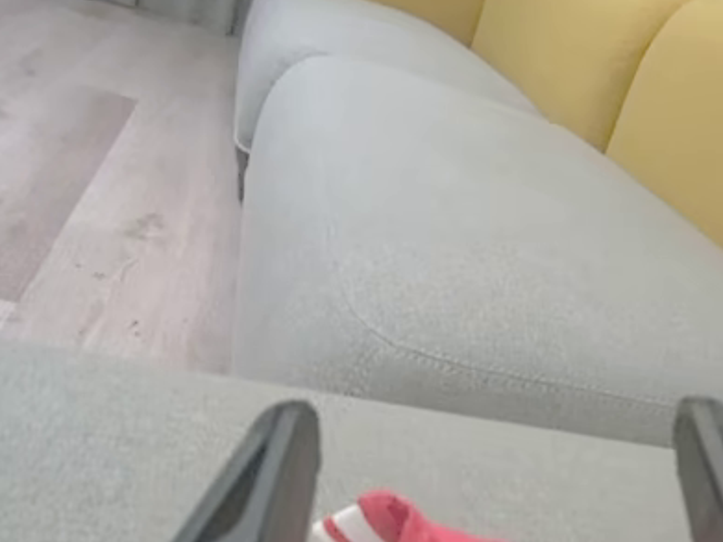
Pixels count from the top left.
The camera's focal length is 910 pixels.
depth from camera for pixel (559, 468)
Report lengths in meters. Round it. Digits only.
0.40

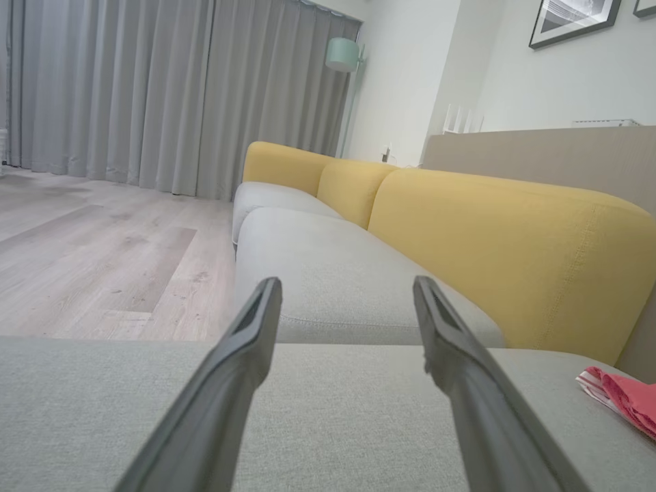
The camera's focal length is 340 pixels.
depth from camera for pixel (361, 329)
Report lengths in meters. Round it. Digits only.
0.59

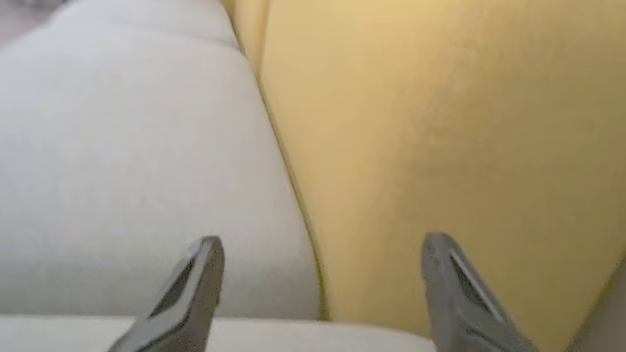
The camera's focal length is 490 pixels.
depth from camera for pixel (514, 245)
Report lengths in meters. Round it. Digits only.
0.48

